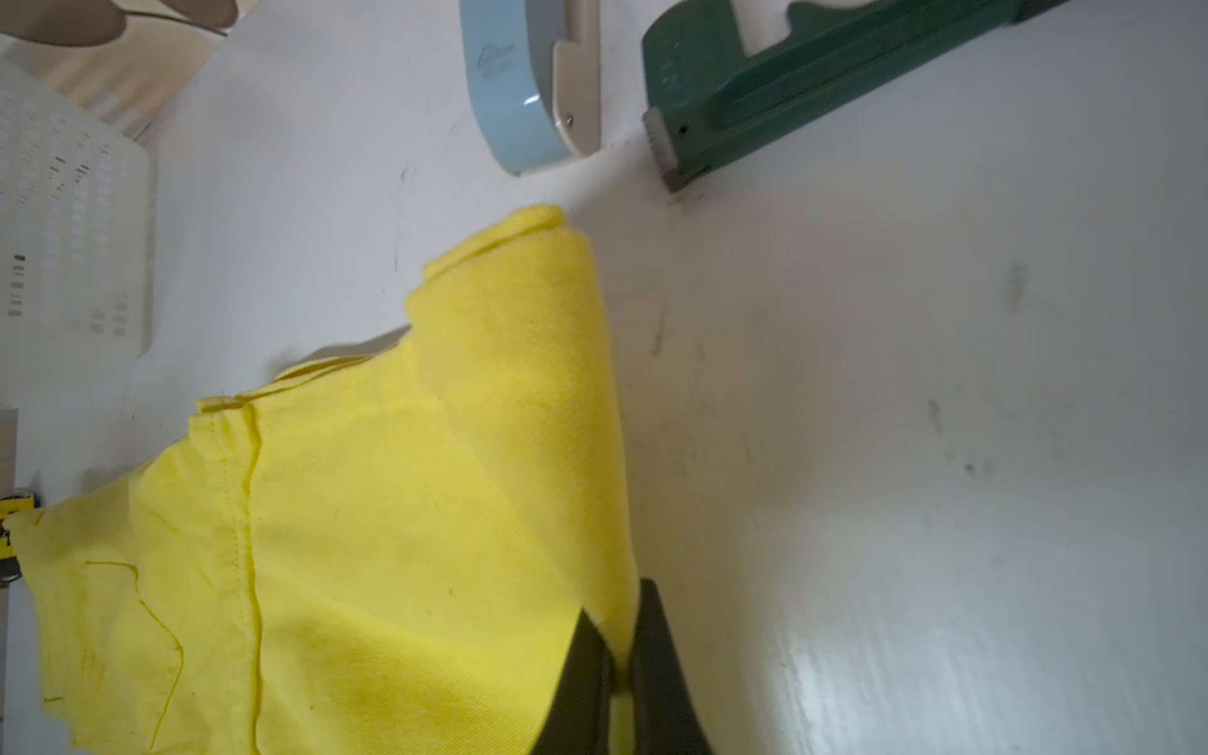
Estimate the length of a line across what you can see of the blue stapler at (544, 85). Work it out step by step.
Actual size ≈ 5.7 cm
Edge pixels: (469, 87), (599, 85)
Apparent size = √((599 - 469)² + (87 - 85)²) = 130 px
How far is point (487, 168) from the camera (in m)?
0.225
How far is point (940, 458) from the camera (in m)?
0.134
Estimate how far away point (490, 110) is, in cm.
16.9
